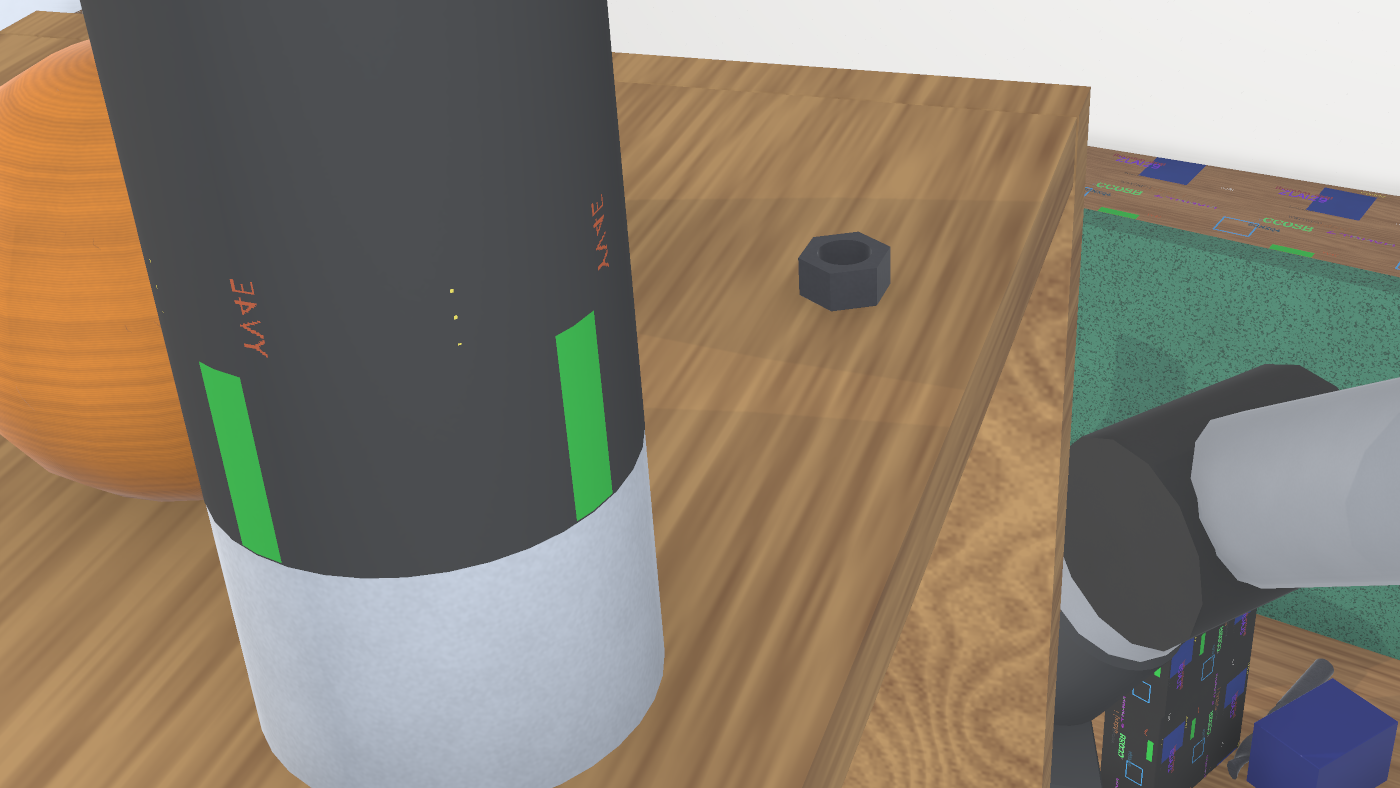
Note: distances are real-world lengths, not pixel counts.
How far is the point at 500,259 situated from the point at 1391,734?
937 mm

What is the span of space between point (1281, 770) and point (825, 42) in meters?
3.085

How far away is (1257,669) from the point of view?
3.707 ft

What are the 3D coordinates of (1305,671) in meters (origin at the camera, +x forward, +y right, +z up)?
(1.112, 0.372, -0.171)

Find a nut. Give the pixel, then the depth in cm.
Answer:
[844, 271], 34.9 cm

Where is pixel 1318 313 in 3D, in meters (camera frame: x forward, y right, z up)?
(1.049, 0.359, 0.047)

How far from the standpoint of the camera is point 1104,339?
3.749ft

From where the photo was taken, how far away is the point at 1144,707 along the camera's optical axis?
991 millimetres

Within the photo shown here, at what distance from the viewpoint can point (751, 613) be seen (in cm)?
27.5

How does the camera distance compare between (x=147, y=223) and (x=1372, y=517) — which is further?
(x=1372, y=517)

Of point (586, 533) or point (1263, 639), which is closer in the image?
point (586, 533)

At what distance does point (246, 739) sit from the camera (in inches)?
10.15

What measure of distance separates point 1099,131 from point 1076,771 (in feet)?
10.216

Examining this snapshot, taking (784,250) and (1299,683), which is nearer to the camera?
(784,250)

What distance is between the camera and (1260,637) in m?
1.155

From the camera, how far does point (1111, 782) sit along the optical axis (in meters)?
1.037

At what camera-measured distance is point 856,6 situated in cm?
386.1

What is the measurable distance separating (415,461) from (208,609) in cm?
8.7
